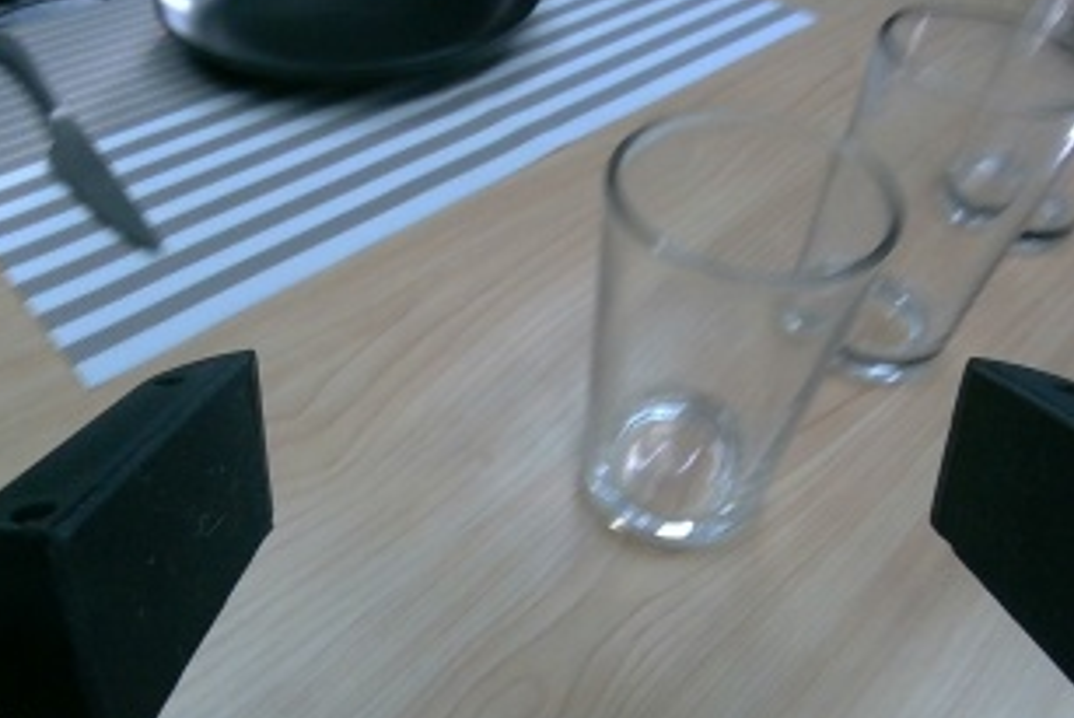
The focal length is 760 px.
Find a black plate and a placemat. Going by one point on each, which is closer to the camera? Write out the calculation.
Black plate: at (299, 12), depth ≈ 43.7 cm
Placemat: at (278, 180), depth ≈ 34.3 cm
Depths: 34.3 < 43.7
Closer to the camera: placemat
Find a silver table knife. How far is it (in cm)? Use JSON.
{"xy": [82, 166], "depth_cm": 34.3}
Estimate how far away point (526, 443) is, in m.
0.25
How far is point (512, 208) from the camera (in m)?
0.34
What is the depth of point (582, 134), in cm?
37.7
